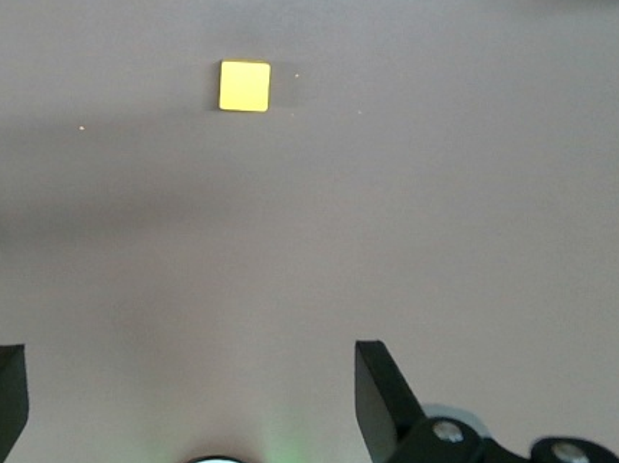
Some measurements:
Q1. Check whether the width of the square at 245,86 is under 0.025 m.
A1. No

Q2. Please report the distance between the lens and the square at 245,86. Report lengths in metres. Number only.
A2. 0.57

